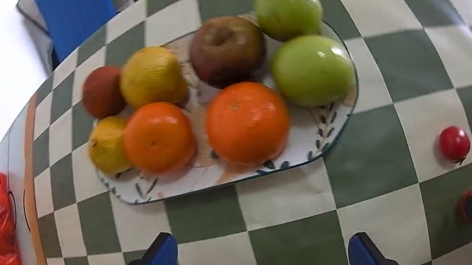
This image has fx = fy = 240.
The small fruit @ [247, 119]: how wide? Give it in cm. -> 6.1
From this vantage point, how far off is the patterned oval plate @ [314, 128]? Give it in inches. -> 7.5
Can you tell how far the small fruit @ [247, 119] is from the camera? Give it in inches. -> 6.2
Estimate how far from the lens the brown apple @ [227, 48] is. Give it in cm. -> 16.1
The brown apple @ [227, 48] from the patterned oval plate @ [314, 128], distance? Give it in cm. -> 9.3
